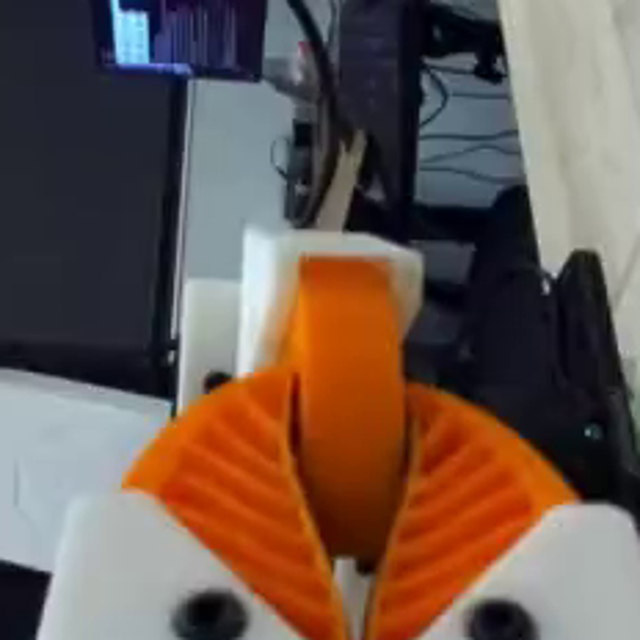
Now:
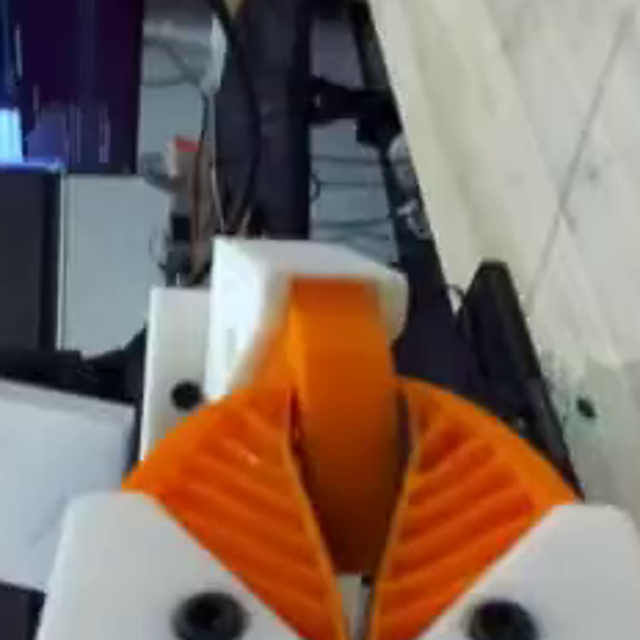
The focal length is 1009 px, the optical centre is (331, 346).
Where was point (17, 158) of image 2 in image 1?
[145, 61]
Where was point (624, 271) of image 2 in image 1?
out of view
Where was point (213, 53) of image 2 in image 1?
out of view
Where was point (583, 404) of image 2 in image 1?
out of view
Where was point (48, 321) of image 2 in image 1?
[168, 224]
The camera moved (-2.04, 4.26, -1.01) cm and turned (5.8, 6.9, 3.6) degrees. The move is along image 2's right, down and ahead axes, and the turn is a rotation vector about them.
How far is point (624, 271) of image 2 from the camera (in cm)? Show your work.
Match in image 1: out of view, so can't triangulate
Depth ≈ 40.5 cm
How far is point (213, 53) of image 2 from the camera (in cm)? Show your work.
Match in image 1: out of view, so can't triangulate
Depth ≈ 217.2 cm
